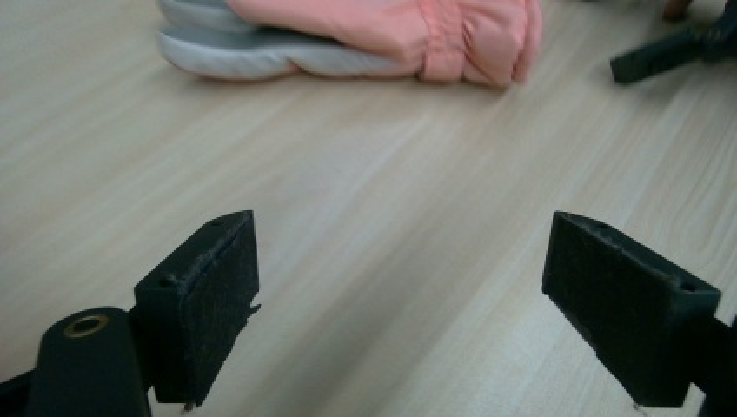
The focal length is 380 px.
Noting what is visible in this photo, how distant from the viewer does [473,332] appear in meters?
0.170

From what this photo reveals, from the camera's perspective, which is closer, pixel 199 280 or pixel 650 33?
pixel 199 280

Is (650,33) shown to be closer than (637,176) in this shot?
No

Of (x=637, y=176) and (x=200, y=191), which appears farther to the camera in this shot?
(x=637, y=176)

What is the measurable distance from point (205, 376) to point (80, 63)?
231 mm

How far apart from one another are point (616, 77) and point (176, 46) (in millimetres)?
264

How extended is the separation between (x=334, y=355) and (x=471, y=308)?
66 mm

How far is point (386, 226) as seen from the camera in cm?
18.8

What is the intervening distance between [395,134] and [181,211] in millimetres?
118

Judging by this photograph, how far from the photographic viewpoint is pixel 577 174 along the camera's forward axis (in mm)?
212

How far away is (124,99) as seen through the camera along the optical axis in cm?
20.7

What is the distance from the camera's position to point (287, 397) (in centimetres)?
15.2

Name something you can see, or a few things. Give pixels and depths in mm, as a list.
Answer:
- grey-palmed glove (365, 33): 189 mm

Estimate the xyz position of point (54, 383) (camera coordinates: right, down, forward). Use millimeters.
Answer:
(-40, 23, 48)

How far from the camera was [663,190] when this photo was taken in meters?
0.213

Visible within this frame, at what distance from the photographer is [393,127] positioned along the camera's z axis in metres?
0.215

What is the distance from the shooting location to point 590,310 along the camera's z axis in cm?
7.6

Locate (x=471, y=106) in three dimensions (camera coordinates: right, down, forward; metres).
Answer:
(0.064, -0.061, 0.227)
